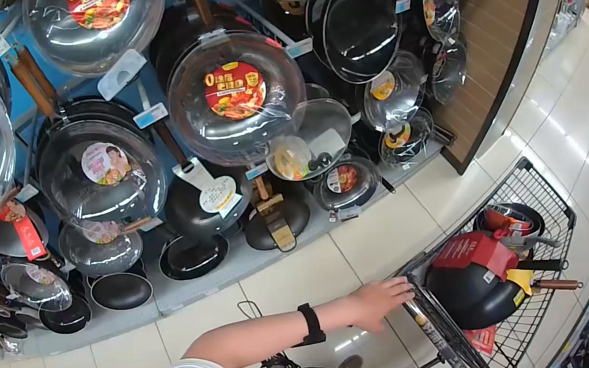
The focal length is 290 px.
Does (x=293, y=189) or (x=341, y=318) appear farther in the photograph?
(x=293, y=189)

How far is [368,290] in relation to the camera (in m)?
0.54

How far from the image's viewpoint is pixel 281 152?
3.572 ft

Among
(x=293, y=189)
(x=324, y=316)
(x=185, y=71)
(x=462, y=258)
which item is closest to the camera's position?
(x=324, y=316)

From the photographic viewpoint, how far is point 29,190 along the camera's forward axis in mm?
553

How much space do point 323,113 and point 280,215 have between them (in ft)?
2.05

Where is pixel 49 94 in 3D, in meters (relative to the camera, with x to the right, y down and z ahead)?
(-0.606, -0.207, 0.507)

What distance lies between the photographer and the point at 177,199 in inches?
35.40

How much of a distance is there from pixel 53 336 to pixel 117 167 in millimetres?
1462

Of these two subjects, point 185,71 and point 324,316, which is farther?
point 185,71

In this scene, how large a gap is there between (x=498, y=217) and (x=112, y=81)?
1395 millimetres

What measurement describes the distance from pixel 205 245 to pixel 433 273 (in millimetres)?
988

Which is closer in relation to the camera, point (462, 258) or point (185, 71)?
point (185, 71)

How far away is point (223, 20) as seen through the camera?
0.80 metres

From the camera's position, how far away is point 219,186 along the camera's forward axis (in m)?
1.03

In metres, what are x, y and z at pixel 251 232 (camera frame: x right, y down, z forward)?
(-0.200, 0.230, 1.346)

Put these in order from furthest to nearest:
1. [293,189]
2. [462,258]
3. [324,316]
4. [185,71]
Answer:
[293,189] > [462,258] > [185,71] > [324,316]

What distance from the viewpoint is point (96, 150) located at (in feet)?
2.24

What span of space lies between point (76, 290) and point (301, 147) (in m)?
1.38

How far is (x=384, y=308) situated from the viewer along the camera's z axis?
520mm

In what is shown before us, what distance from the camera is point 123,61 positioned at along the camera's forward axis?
0.50 m

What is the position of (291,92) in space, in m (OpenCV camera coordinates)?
(-0.004, -0.229, 0.706)

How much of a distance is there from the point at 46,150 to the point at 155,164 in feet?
0.98
